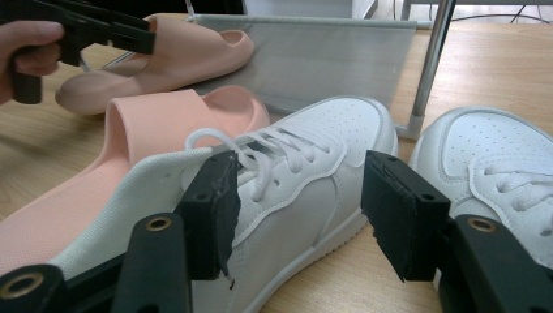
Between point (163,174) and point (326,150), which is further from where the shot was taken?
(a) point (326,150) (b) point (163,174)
(a) point (326,150)
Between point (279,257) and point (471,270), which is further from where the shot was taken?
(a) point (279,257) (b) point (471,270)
(a) point (279,257)
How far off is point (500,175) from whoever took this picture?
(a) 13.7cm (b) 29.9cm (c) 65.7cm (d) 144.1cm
(a) 13.7cm
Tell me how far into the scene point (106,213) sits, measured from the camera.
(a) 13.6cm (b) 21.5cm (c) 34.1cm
(a) 13.6cm
